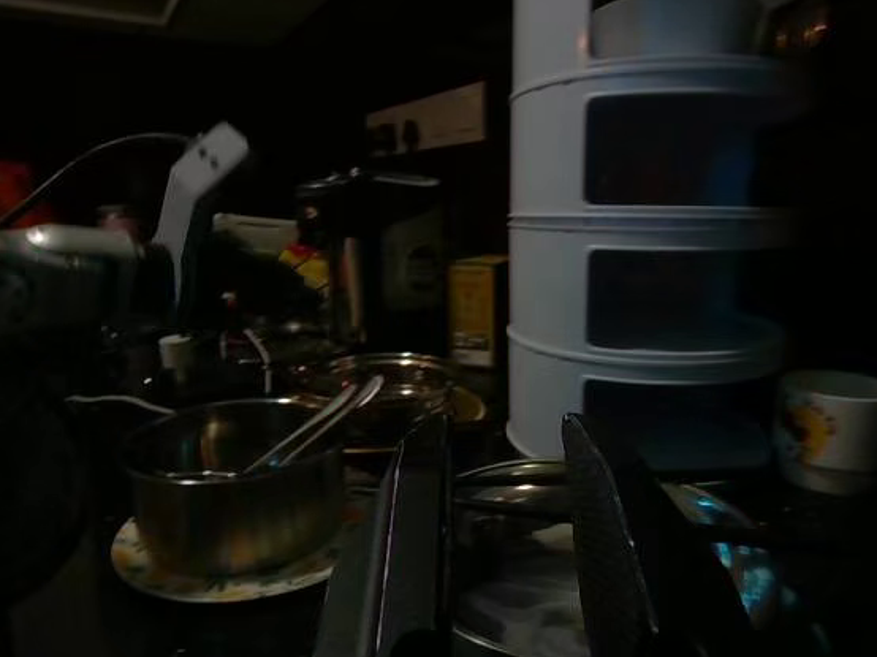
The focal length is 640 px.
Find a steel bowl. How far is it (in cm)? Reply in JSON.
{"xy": [211, 521], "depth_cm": 38.4}
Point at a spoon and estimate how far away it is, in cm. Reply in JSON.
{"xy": [323, 421], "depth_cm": 45.4}
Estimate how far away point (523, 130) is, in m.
0.52
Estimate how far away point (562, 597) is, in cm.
30.1
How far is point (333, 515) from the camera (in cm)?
43.6
